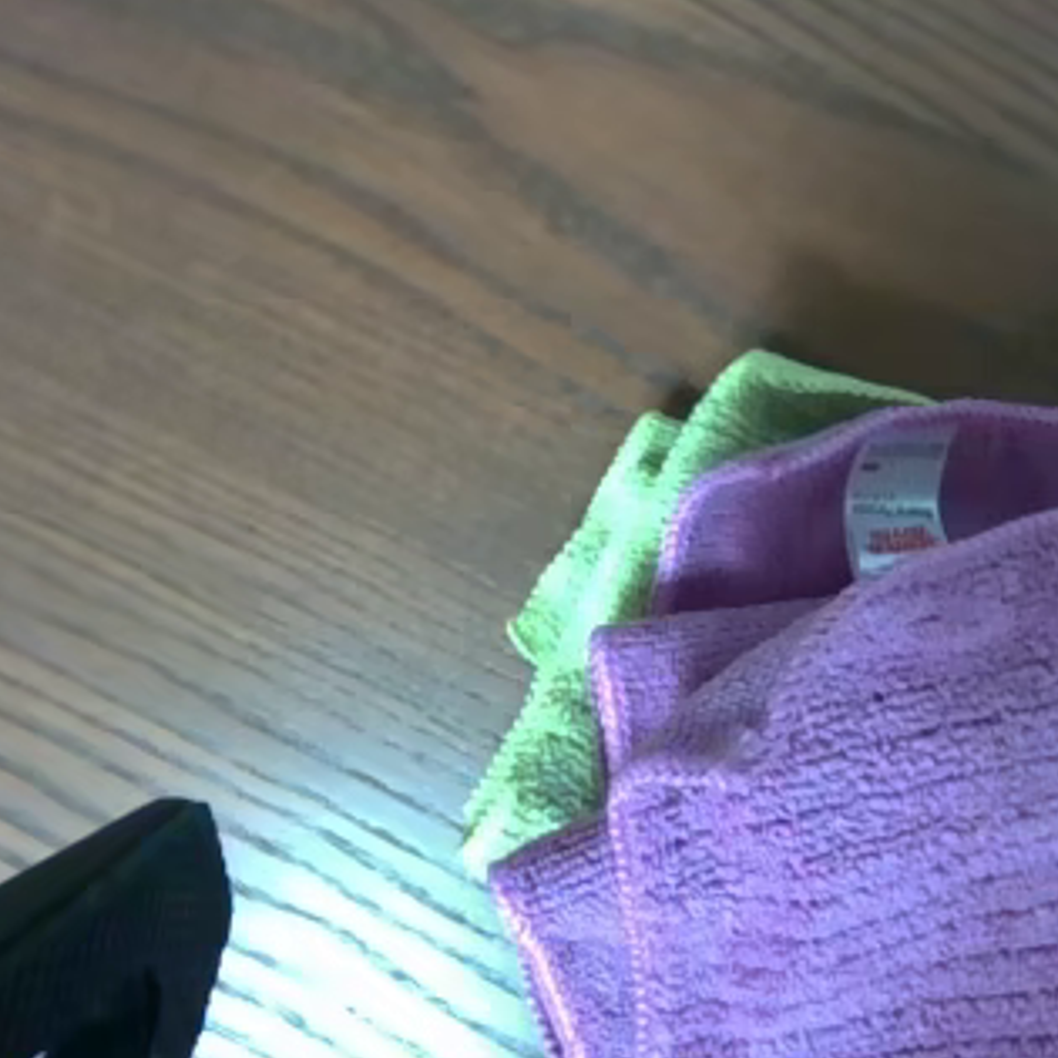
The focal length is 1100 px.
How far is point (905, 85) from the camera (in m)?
0.26
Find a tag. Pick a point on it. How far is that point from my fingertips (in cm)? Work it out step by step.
Where the fingertips would meet: pixel (675, 861), depth ≈ 9.5 cm
Tag: pixel (891, 492), depth ≈ 22.6 cm
Ahead = object depth - fingertip depth = 22.6 - 9.5 = 13.1 cm
Right of the fingertips ≈ 4.3 cm
Down from the fingertips ≈ -3.0 cm
Distance = sqrt(ahead^2 + right^2 + down^2) = sqrt(13.1^2 + 4.3^2 + (-3.0)^2) = 14.1 cm
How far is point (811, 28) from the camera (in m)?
0.27
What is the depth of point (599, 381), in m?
0.26
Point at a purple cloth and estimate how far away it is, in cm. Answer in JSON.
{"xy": [928, 747], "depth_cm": 18.1}
